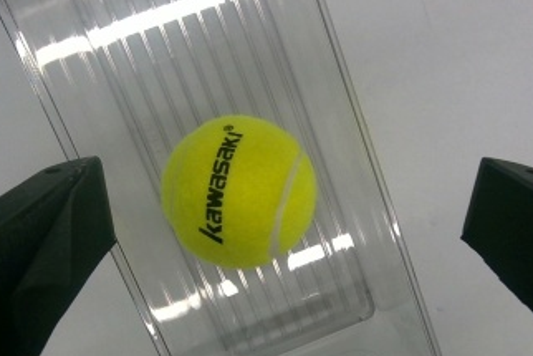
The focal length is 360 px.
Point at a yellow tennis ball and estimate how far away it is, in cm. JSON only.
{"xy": [239, 192], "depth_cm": 13.0}
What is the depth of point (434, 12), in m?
0.195
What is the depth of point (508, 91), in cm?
20.5
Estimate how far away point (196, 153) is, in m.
0.134
